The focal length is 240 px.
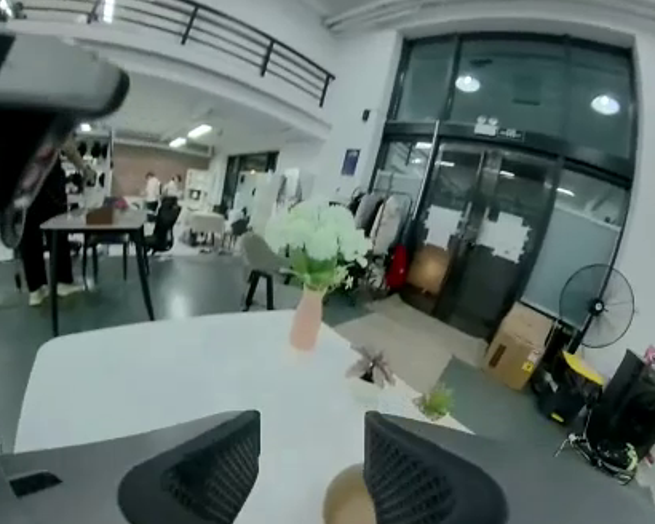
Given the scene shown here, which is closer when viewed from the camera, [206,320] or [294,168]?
[206,320]

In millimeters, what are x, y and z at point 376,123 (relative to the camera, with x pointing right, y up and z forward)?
(869, 2451, 4062)

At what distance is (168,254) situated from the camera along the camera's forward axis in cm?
364.2

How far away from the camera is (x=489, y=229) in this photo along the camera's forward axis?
10.190ft

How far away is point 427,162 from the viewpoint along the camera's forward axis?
3.722m

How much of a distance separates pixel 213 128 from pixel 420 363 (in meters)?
6.164

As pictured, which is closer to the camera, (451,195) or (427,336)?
(427,336)

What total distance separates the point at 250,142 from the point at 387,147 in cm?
364.3

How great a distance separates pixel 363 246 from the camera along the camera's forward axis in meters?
0.380

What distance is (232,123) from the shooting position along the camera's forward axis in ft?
16.099

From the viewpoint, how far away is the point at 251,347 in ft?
1.455

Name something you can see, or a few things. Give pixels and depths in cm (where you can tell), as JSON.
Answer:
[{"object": "white table", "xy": [146, 363], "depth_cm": 30.9}, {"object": "tan bowl", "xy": [347, 523]}]

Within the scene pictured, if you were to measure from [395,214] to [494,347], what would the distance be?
230.7cm

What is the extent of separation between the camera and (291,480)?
21.0 cm

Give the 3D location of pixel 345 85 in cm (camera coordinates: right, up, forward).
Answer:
(40.3, 355.6, 442.9)

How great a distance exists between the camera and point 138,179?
5.444m

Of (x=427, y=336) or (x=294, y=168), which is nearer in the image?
(x=427, y=336)

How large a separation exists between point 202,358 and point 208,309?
2193 mm
